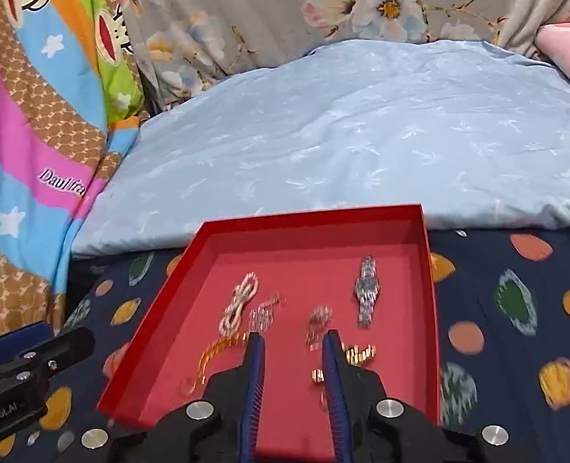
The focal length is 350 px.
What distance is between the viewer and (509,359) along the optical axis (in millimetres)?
213

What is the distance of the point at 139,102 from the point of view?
945 millimetres

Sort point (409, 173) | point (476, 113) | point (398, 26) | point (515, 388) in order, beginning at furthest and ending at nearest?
point (398, 26) → point (476, 113) → point (409, 173) → point (515, 388)

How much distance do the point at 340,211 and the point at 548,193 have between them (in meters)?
0.24

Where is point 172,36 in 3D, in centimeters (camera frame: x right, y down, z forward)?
(-37.6, -65.8, 99.2)

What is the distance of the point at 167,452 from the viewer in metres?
0.06

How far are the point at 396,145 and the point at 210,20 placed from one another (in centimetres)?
82.9

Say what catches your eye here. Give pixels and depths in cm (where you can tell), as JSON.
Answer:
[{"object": "shallow red tray", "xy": [156, 325], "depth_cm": 29.7}, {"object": "planet-print cloth", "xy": [543, 342], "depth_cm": 21.2}, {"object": "silver watch", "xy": [368, 291], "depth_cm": 29.7}, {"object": "gold bangle", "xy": [215, 348]}, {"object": "light blue quilt", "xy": [403, 134], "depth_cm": 49.4}, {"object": "pearl strand", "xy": [239, 303]}]

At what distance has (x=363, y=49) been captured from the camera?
35.68 inches

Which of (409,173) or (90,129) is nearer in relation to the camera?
(409,173)

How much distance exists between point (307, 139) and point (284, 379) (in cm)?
39.4

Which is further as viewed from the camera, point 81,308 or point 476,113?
point 476,113

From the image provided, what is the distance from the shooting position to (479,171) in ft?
1.21

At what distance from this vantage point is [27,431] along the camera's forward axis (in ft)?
0.83

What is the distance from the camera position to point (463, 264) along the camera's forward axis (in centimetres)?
30.1

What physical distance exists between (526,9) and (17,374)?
1.20m

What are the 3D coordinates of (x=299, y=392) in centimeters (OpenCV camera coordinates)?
(1.1, 12.2, 24.5)

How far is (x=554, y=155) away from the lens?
364 millimetres
